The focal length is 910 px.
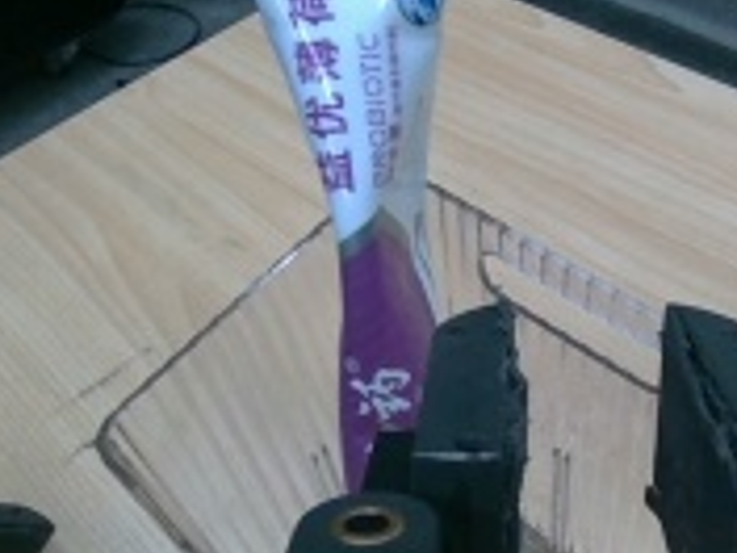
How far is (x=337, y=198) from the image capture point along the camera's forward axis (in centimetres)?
17.5

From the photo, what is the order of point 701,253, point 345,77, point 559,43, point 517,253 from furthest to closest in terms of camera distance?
point 559,43 → point 701,253 → point 517,253 → point 345,77

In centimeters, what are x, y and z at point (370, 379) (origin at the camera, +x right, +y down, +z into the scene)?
(0.1, 2.1, 18.8)

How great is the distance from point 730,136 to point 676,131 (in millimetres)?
23

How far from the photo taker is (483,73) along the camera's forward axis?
435 millimetres

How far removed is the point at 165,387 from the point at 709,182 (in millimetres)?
253

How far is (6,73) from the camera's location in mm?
1560

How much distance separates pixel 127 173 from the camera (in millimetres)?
421

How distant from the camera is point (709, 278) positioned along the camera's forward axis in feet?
1.071

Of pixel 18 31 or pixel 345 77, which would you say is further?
pixel 18 31

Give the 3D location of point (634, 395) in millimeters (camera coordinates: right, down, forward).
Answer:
(58, 26, 190)

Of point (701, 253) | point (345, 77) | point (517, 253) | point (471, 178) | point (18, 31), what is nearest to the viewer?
point (345, 77)

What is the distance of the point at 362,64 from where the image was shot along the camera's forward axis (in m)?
0.171

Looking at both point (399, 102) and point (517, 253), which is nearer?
point (399, 102)

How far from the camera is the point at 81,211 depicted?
0.407m

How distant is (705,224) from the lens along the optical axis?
0.345m

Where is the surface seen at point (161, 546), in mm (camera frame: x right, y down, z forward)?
(-63, 85, 292)

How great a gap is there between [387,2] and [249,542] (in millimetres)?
138

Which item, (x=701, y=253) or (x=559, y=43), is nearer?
(x=701, y=253)

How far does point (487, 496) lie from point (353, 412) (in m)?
0.123

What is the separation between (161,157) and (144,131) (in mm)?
22

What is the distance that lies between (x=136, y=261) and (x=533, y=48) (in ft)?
0.692

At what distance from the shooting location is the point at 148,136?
1.436 ft
